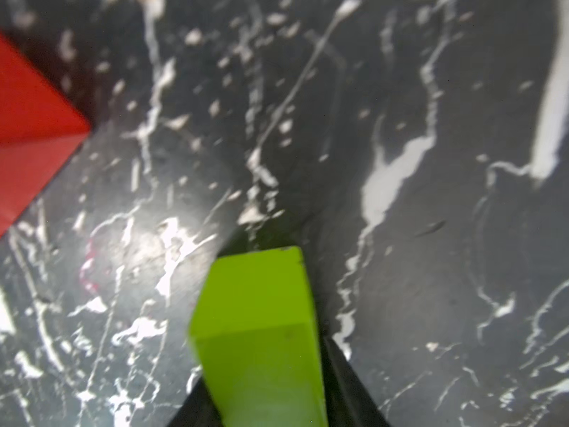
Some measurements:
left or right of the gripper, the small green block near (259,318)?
Left.

